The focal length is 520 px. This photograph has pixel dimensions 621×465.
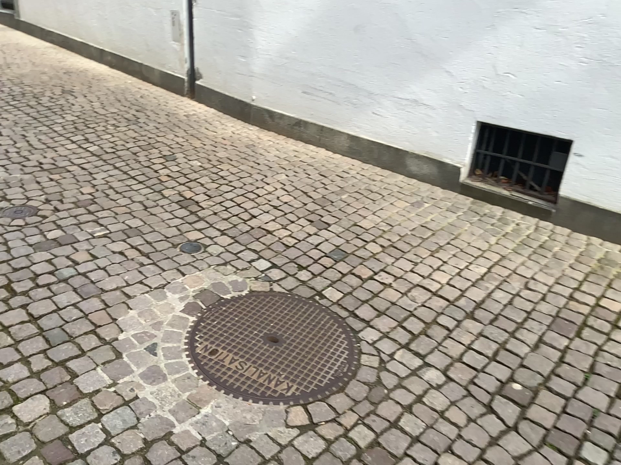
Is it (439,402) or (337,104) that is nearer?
(439,402)

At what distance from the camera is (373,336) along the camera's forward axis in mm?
2307

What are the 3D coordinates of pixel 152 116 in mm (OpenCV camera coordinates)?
(-1418, -1085, 4801)

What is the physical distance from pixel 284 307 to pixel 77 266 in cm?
102

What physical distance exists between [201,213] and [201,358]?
4.30 ft

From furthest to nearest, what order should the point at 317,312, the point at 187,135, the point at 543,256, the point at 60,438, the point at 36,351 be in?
the point at 187,135, the point at 543,256, the point at 317,312, the point at 36,351, the point at 60,438

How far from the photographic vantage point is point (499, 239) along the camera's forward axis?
3.06 metres

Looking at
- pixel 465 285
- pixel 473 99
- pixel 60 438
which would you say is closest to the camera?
pixel 60 438

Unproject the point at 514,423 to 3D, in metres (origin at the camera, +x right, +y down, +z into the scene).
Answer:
(0.77, 0.70, 1.90)

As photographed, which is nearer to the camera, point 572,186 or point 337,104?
point 572,186

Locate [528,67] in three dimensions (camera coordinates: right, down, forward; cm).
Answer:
(134, -99, 309)

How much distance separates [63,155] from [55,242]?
1.37 m

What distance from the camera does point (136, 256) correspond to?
266 centimetres

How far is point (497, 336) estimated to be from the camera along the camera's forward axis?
2.32m

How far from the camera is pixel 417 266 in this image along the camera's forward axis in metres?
2.80

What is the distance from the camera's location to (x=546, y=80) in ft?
9.99

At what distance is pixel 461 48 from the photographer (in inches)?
131

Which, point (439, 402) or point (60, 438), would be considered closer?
point (60, 438)

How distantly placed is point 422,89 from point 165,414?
274 centimetres

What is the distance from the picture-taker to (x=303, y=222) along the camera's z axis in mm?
3162

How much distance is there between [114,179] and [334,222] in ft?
5.02

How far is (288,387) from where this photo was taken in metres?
1.97

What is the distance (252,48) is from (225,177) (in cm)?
148
